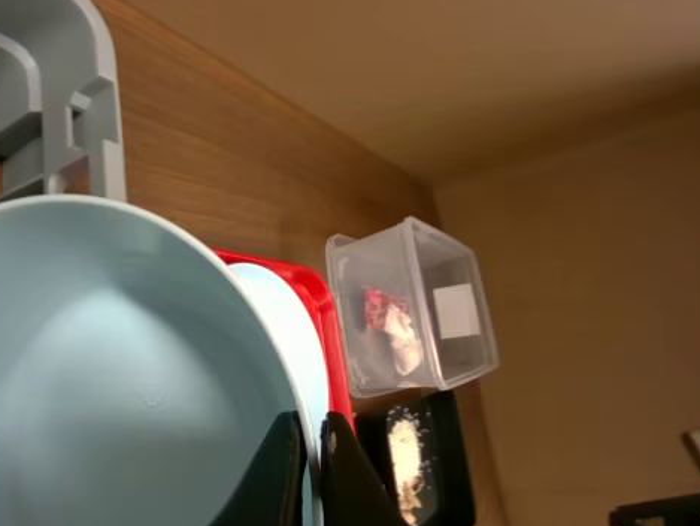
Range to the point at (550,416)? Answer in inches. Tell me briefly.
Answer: Maybe 38.0 in.
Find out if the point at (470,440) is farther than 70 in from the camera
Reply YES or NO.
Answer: NO
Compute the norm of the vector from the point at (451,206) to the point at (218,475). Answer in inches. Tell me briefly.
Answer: Estimated: 40.0 in.
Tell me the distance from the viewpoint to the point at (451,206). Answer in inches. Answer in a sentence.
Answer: The camera is 42.8 in from the point at (451,206).
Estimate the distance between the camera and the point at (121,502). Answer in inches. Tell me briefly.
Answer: Roughly 4.6 in.
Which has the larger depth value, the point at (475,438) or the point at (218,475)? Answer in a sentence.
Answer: The point at (475,438) is farther.
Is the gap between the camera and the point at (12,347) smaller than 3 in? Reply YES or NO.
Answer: NO
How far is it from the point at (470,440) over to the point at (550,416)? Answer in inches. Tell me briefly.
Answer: About 7.4 in apart.
